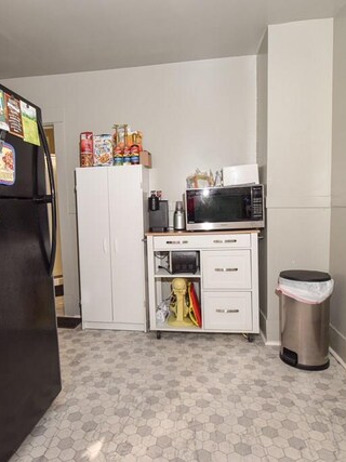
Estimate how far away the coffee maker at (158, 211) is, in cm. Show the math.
Edge pixels: (157, 190), (159, 232)
True size ≈ 39.0 cm
Apparent size = sqrt((159 - 157)^2 + (232 - 190)^2) = 42 px
Focal length ≈ 310 px
Distance = focal length * true size / apparent size = 310 * 39.0 / 42 = 287.9 cm
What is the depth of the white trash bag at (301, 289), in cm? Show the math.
Edge pixels: (276, 289), (332, 292)
True size ≈ 37.6 cm
Apparent size = sqrt((332 - 276)^2 + (292 - 289)^2) = 56 px
Distance = focal length * true size / apparent size = 310 * 37.6 / 56 = 208.1 cm
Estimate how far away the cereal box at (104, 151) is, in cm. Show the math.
Edge pixels: (103, 133), (103, 165)
True size ≈ 29.5 cm
Apparent size = 165 - 133 = 32 px
Distance = focal length * true size / apparent size = 310 * 29.5 / 32 = 285.8 cm
